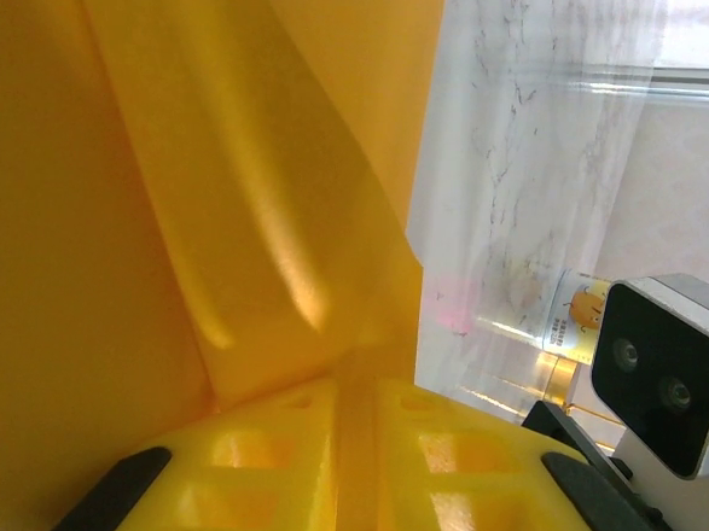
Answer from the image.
Query: How far is the surface at (174, 262) from where the picture was taken (inches)?
Result: approximately 2.7 inches
Query: Estimate depth: the surface at (198, 350). [inches]
Result: approximately 3.0 inches
Query: From this vantage point, how far off is the surface at (627, 36) (inches)?
Result: approximately 14.3 inches
